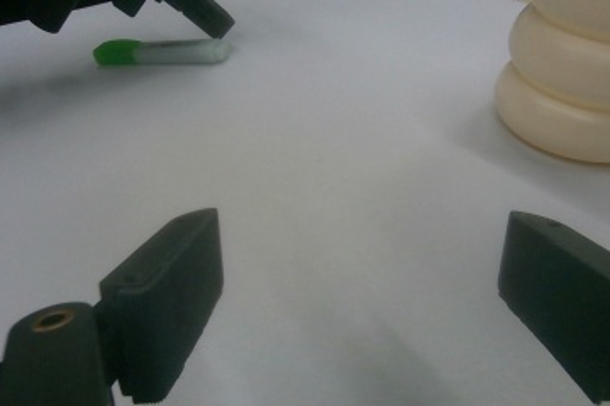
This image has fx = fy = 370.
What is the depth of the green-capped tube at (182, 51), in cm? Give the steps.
Real size ~ 12.3 cm
Opposite edges: (93, 53), (231, 50)
Size in the image = sqrt((231 - 93)**2 + (53 - 50)**2) = 138 px
Depth = focal length * real size / size in the image = 370 * 12.3 / 138 = 33.0 cm
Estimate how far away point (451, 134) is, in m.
0.236
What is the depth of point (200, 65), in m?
0.321
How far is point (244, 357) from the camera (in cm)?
14.7
